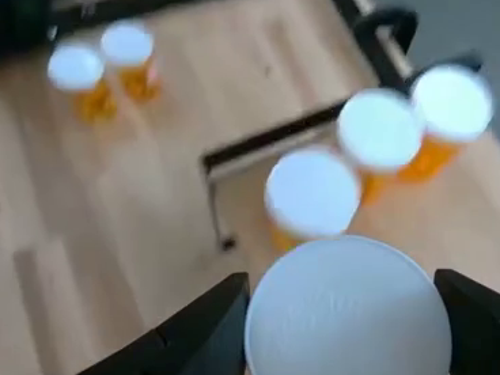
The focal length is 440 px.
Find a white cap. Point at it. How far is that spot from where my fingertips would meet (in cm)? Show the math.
Where the fingertips would meet: pixel (347, 287), depth ≈ 10.9 cm
White cap: pixel (382, 125), depth ≈ 22.5 cm
Forward = object depth − fingertip depth = 22.5 − 10.9 = 11.6 cm
Right of the fingertips ≈ 2.9 cm
Down from the fingertips ≈ -6.3 cm
Total distance = √(forward² + right² + down²) = √(11.6² + 2.9² + (-6.3)²) = 13.5 cm
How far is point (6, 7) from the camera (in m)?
0.425
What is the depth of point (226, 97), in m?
0.467
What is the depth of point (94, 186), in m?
0.417
